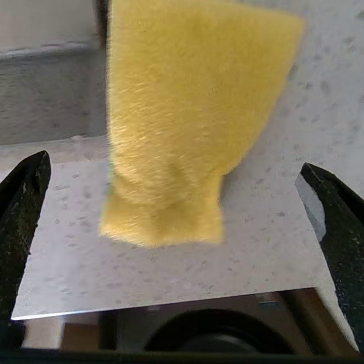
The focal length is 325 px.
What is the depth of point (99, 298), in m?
0.175
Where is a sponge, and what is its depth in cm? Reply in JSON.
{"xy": [186, 126], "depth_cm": 11.2}
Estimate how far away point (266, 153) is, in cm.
14.2
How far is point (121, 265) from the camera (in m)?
0.167
